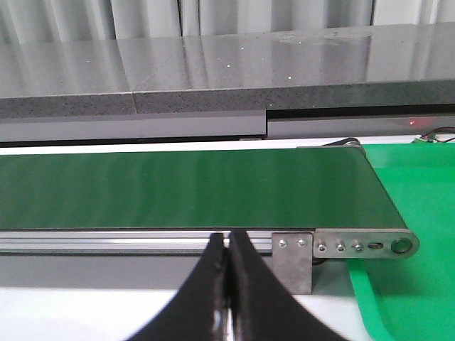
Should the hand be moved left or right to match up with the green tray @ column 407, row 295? right
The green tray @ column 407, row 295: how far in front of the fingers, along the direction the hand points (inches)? approximately 5.8 in
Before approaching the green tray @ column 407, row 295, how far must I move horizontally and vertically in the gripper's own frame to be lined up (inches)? right by 6.0 in / down by 5.6 in
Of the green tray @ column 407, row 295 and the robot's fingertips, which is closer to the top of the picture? the robot's fingertips
